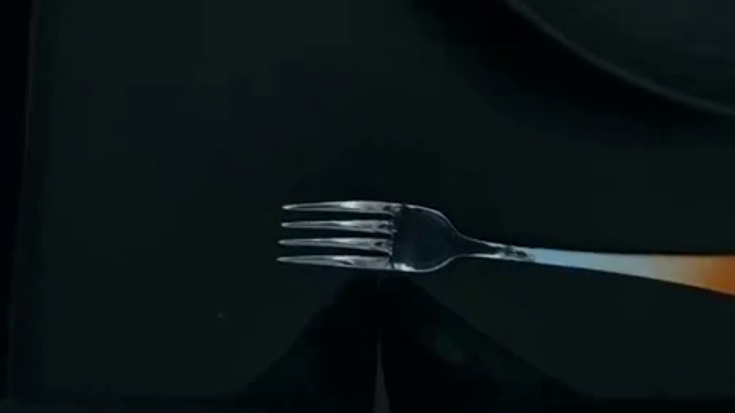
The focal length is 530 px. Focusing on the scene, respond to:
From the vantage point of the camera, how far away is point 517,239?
0.573ft

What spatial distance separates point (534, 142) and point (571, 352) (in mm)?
72

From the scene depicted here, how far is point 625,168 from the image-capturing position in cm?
17.3

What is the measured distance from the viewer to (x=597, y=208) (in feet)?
0.57

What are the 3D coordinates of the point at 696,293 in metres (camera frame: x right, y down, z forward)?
(0.108, 0.029, 0.179)

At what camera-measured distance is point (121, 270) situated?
173 mm

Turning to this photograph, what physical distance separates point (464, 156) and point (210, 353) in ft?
0.35

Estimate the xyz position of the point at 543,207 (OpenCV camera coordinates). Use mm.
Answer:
(57, 0, 174)

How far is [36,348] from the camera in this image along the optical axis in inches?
6.85

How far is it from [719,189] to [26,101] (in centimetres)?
22.6

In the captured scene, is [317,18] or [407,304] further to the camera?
[317,18]

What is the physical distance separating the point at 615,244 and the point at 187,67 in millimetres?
150

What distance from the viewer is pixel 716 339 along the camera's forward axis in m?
0.18

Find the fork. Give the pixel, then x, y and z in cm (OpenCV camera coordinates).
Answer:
(415, 239), at (1.5, 1.1, 17.3)

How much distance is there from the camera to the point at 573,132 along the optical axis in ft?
0.56

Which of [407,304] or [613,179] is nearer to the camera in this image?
[407,304]

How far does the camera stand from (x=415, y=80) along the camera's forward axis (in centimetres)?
16.8
